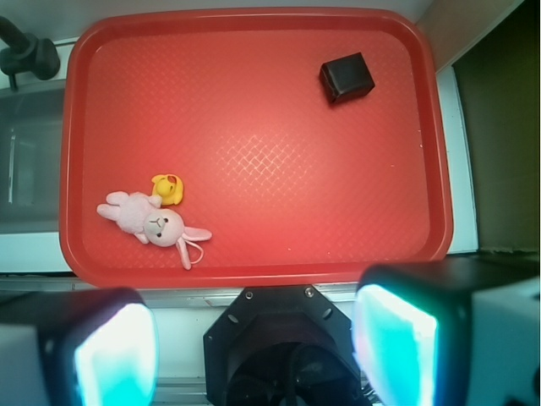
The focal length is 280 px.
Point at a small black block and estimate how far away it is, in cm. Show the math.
Position in the image: (347, 78)
Edges: (323, 86), (368, 71)
Size in the image = sqrt((368 - 323)**2 + (86 - 71)**2) = 47 px
Actual size ~ 5.2 cm
Depth = focal length * actual size / size in the image = 280 * 5.2 / 47 = 31.0 cm
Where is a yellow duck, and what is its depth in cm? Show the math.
Position in the image: (168, 189)
Edges: (152, 190), (183, 190)
Size in the image = 183 - 152 = 31 px
Actual size ~ 3.0 cm
Depth = focal length * actual size / size in the image = 280 * 3.0 / 31 = 27.1 cm
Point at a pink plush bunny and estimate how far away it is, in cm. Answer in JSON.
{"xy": [150, 222], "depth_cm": 26.2}
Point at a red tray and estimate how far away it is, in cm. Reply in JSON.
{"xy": [254, 271], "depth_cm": 28.1}
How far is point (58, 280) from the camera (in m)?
0.29
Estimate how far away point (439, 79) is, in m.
0.32
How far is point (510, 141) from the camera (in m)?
0.26
